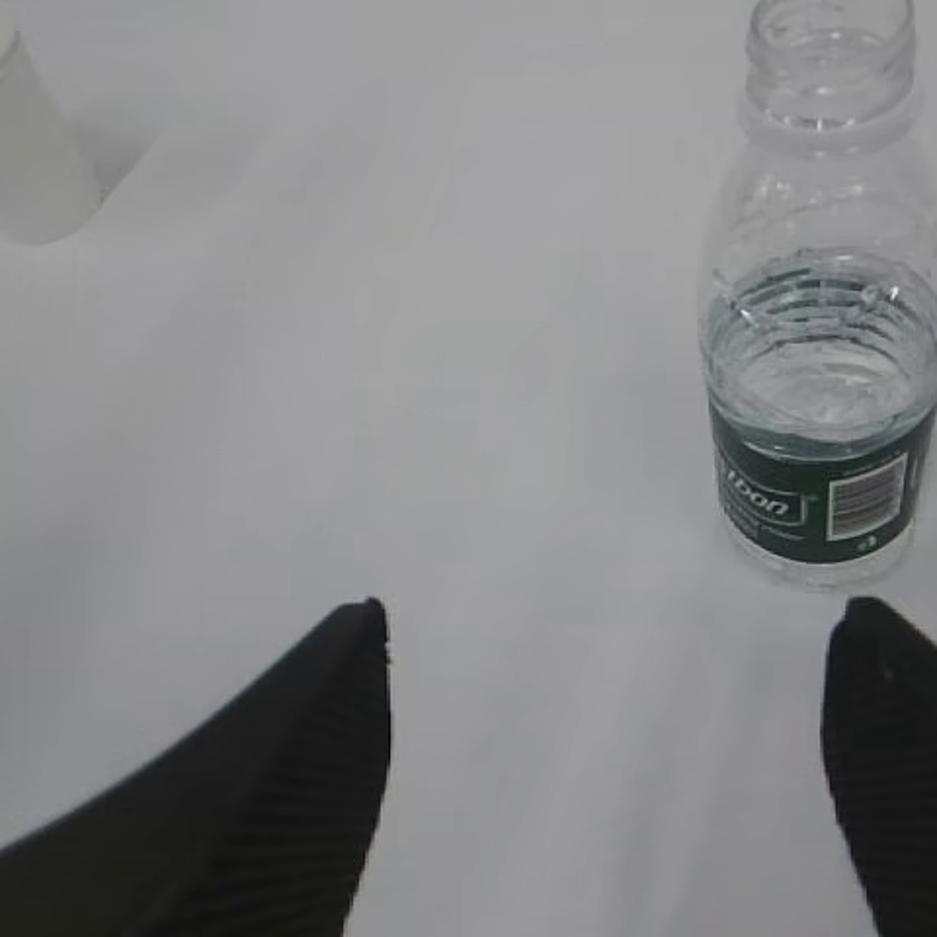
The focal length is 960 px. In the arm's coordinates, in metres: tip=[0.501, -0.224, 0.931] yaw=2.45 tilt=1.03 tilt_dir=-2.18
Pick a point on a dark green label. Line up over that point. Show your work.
Dark green label: at (813, 512)
Going straight down, the gripper lands at: (673, 865)
Error right in the picture ~ 0.042 m
Error up in the picture ~ 0.073 m
Picture right, in the arm's axes = (cos(yaw), sin(yaw)) = (cos(2.45), sin(2.45)) = (-0.770, 0.638)
Picture up, in the arm's axes = (-sin(yaw), cos(yaw)) = (-0.638, -0.770)
Move = error right * picture right + error up * picture up = 0.042 * (-0.770, 0.638) + 0.073 * (-0.638, -0.770) = (-0.079, -0.029) m
New position = tip + move = (0.501, -0.224) + (-0.079, -0.029) = (0.422, -0.253) m
Distance to move = sqrt((-0.079)**2 + (-0.029)**2) = 0.084 m
Lined up before moving (within 0.02 m)? 0.084 >= 0.02, so no
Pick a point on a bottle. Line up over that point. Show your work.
Bottle: at (830, 297)
Going straight down, the gripper lands at: (673, 865)
Error right in the picture ~ 0.045 m
Error up in the picture ~ 0.091 m
Picture right, in the arm's axes = (cos(yaw), sin(yaw)) = (cos(2.45), sin(2.45)) = (-0.770, 0.638)
Picture up, in the arm's axes = (-sin(yaw), cos(yaw)) = (-0.638, -0.770)
Move = error right * picture right + error up * picture up = 0.045 * (-0.770, 0.638) + 0.091 * (-0.638, -0.770) = (-0.093, -0.041) m
New position = tip + move = (0.501, -0.224) + (-0.093, -0.041) = (0.408, -0.265) m
Distance to move = sqrt((-0.093)**2 + (-0.041)**2) = 0.102 m
Lined up before moving (within 0.02 m)? 0.102 >= 0.02, so no
